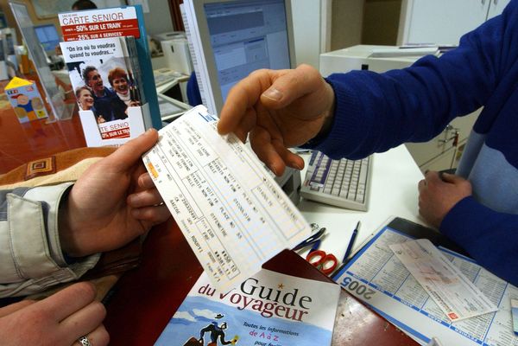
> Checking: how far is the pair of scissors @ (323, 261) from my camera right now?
approximately 69.2 centimetres
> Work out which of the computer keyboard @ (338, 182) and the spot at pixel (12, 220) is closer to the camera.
the spot at pixel (12, 220)
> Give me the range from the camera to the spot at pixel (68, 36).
approximately 79.4 centimetres
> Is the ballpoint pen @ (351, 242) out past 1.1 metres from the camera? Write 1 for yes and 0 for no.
0
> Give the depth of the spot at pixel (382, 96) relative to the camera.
approximately 76.2 centimetres
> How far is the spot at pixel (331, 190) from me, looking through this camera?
approximately 87.1 centimetres
